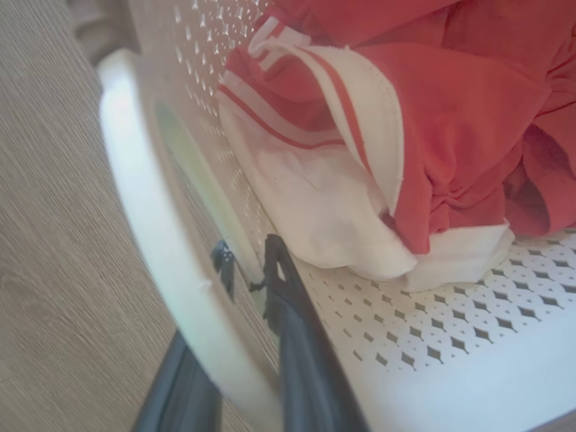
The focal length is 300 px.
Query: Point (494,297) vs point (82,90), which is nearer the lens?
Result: point (494,297)
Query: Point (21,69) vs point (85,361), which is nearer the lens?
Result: point (21,69)
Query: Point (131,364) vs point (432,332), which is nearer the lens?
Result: point (432,332)
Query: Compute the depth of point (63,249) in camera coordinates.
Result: roughly 250 millimeters
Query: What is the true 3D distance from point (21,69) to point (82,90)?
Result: roughly 55 millimeters
